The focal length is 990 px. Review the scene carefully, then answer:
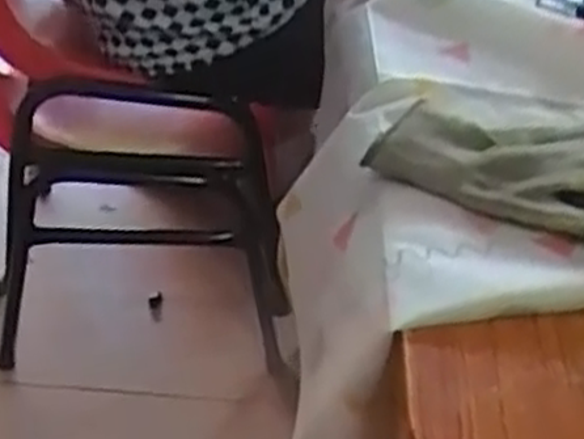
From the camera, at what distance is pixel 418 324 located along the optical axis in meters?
0.518

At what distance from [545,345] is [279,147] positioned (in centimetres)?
58.1

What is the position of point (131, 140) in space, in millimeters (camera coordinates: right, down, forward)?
(-171, -83, 1057)

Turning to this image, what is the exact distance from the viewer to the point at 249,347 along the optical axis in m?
1.259

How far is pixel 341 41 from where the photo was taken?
80.8cm

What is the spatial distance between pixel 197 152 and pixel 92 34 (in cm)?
16.3

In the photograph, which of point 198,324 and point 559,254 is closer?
point 559,254

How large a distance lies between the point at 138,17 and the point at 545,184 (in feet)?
1.642

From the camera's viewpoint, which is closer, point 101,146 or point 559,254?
point 559,254

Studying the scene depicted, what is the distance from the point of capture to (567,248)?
558 mm

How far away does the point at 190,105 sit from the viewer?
3.330 feet

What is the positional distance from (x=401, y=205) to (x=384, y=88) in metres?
0.108

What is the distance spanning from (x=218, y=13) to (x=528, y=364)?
1.789ft

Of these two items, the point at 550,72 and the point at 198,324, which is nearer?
the point at 550,72

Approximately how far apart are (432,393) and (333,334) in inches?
4.19

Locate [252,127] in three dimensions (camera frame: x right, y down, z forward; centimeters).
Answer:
(-4.2, -9.6, 104.6)

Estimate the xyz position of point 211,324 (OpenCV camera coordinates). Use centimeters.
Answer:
(-10.5, 13.7, 127.8)

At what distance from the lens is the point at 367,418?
0.546 meters

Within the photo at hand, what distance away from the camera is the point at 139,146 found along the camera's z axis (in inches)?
41.67

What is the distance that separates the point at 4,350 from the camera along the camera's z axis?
1233mm

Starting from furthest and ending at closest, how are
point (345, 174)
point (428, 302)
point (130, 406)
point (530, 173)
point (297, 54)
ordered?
point (130, 406) > point (297, 54) > point (345, 174) > point (530, 173) > point (428, 302)

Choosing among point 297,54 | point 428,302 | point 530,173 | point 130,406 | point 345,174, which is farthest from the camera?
point 130,406

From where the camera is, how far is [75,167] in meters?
1.047
